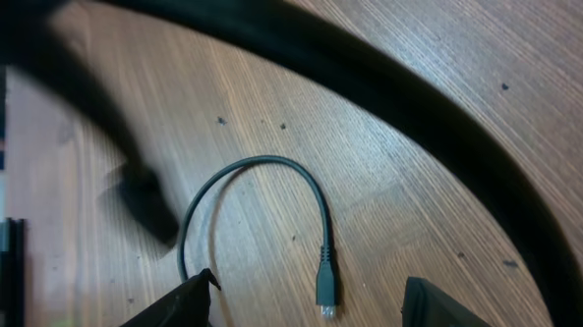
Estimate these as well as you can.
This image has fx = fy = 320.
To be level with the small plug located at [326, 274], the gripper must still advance 9.4 centimeters.
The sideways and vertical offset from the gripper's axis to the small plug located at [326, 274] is 1.0 centimeters to the right and 7.7 centimeters down.
